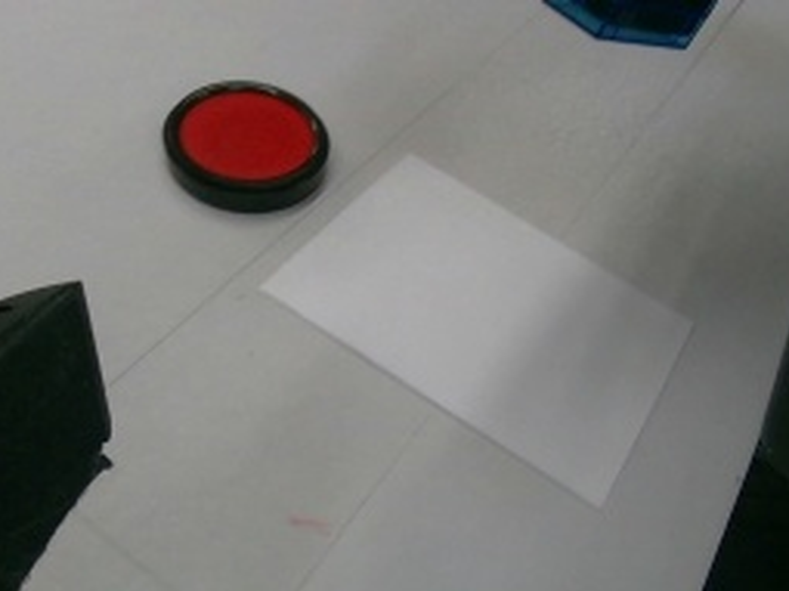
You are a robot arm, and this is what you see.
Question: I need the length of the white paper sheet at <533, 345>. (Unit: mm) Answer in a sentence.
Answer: The estimate for the length of the white paper sheet at <533, 345> is 147 millimetres.

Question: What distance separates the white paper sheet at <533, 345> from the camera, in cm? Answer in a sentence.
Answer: The depth of the white paper sheet at <533, 345> is 26.6 centimetres.

